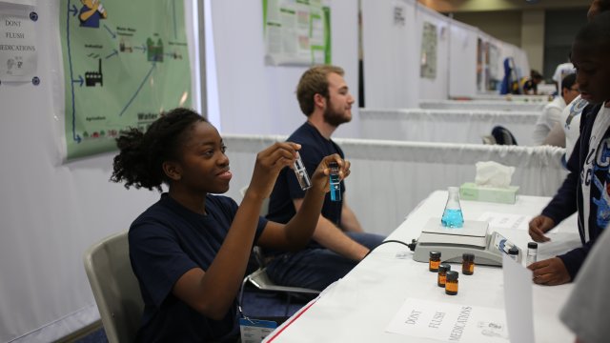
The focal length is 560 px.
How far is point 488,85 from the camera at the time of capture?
42.4ft

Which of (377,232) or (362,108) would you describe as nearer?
(377,232)

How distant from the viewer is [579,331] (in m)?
0.46

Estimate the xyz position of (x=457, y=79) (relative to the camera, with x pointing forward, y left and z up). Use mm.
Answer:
(9656, -2647, 1592)

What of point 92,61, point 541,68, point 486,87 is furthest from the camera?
point 541,68

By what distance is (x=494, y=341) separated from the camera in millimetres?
1061

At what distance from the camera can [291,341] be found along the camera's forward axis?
1.08m

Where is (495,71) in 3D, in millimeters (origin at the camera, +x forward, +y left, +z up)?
(13688, -4665, 2443)

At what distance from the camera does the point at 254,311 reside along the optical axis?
2824mm

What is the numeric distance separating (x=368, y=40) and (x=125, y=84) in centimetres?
315

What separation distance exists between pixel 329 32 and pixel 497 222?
3.03 meters

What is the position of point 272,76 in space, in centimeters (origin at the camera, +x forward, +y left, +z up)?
(397, 23, 67)

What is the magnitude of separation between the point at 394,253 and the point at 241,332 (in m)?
0.53

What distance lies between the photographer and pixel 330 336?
109cm

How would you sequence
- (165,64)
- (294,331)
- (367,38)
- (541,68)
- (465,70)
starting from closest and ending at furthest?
(294,331) → (165,64) → (367,38) → (465,70) → (541,68)

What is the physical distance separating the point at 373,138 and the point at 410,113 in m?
0.44

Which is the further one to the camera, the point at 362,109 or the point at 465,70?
the point at 465,70

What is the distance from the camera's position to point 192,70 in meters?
3.24

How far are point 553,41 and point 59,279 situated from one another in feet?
57.4

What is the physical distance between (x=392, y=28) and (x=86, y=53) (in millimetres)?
3890

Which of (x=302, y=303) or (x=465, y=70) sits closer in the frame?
(x=302, y=303)

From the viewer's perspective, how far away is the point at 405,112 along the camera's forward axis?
5.45 meters

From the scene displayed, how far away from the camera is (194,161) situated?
4.79 ft
